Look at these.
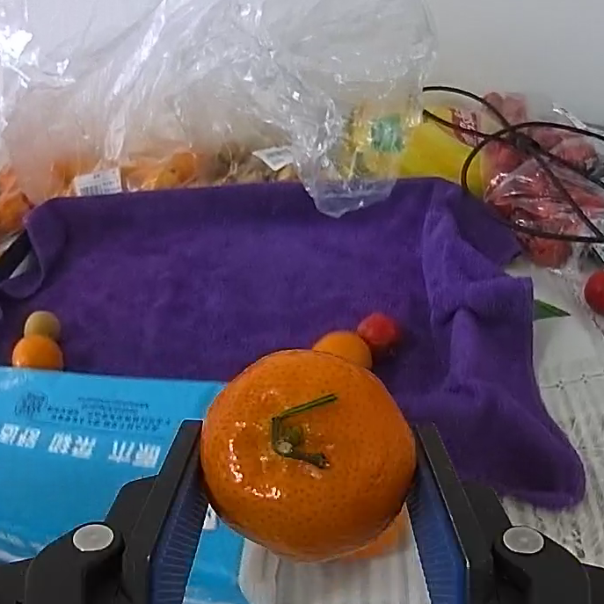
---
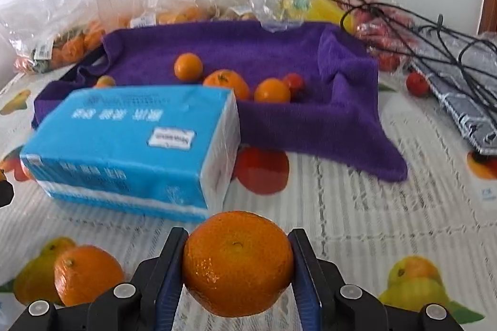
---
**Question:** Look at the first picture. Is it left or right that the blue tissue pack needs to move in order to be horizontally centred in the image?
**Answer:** Right

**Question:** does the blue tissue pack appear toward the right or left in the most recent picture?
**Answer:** Left

